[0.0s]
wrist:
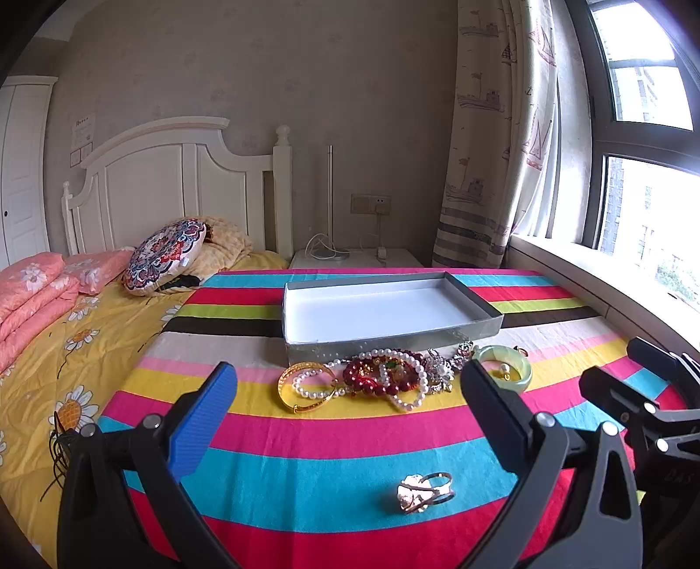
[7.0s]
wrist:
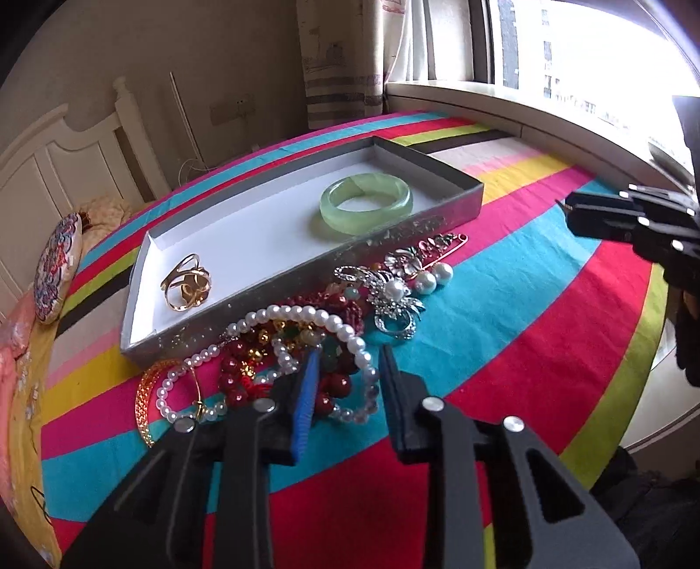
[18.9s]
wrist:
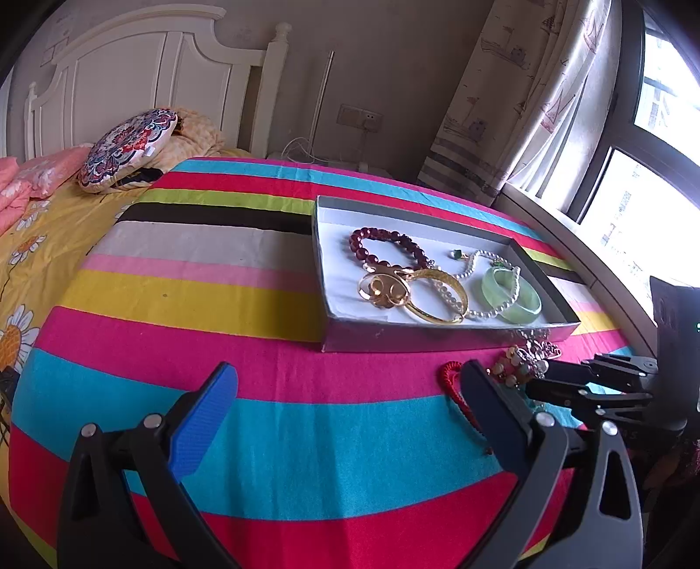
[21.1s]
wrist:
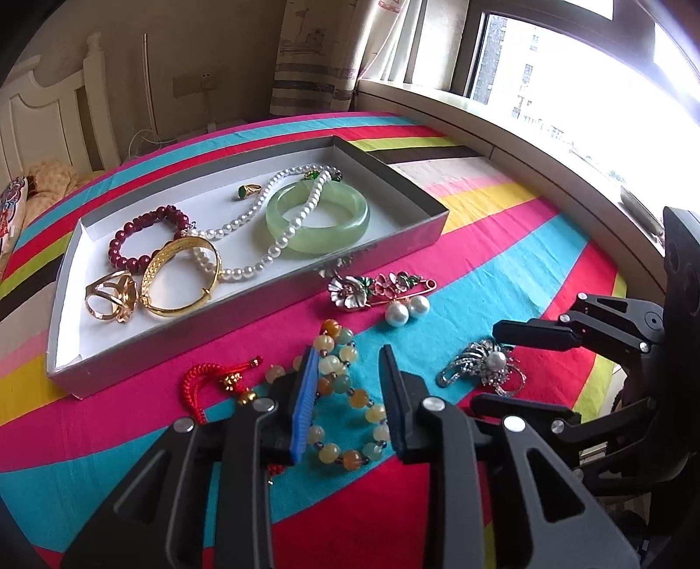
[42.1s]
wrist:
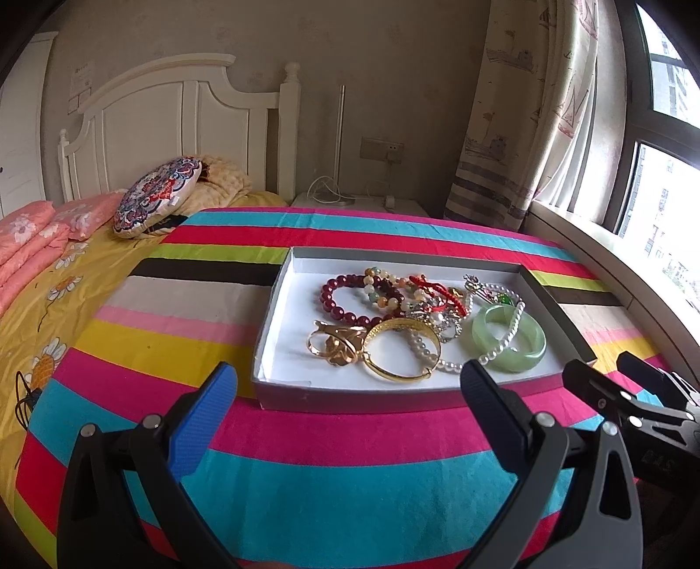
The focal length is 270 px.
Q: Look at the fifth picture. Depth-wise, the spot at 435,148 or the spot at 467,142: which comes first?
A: The spot at 467,142.
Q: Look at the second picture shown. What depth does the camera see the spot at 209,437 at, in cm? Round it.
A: 6 centimetres.
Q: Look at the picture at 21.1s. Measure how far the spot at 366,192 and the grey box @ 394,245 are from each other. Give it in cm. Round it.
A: 9 centimetres.
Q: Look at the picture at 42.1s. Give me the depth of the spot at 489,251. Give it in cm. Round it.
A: 40 centimetres.
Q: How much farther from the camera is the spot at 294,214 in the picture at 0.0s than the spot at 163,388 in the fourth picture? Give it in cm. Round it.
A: 103 centimetres.
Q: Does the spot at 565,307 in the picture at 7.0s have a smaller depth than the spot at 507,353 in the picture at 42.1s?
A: Yes.
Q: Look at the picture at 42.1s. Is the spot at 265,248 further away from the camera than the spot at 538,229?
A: No.
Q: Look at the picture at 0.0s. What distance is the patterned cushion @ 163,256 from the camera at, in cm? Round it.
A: 72 centimetres.
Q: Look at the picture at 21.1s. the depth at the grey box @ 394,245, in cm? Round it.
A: 18 centimetres.
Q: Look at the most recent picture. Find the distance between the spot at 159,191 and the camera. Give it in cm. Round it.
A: 62 centimetres.
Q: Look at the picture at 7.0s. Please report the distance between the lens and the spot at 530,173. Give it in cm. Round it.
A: 26 centimetres.
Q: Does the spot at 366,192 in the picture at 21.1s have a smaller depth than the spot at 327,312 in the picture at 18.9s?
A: No.
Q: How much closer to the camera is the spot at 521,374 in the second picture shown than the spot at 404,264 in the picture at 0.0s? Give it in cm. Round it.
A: 92 centimetres.
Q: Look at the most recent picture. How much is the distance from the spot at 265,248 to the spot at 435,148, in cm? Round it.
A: 97 centimetres.
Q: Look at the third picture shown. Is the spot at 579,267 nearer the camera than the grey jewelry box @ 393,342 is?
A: No.
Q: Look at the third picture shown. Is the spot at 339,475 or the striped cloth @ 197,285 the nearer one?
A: The spot at 339,475.
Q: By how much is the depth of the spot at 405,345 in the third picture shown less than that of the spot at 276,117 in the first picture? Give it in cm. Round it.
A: 80 centimetres.
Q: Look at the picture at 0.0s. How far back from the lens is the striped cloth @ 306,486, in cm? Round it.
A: 16 centimetres.
